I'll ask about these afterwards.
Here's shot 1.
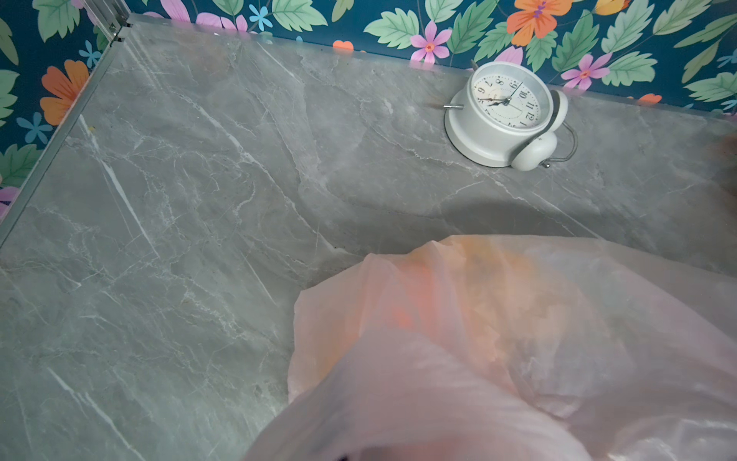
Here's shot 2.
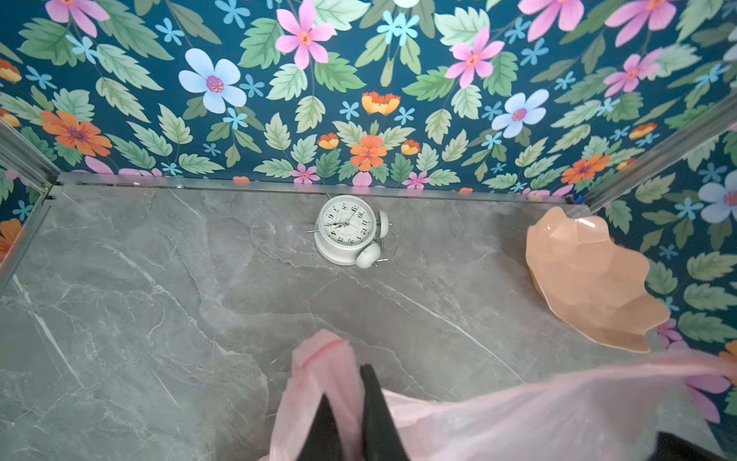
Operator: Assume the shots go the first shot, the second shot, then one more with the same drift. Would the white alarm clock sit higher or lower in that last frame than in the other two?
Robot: Lower
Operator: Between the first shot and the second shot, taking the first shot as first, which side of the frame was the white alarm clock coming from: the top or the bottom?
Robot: The top
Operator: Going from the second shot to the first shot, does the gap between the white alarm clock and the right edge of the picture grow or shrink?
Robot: Shrink
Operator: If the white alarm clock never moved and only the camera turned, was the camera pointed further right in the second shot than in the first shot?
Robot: Yes
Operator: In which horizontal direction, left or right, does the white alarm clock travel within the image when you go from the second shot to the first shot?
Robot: Right
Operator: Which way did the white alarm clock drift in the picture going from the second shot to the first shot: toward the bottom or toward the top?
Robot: Toward the top
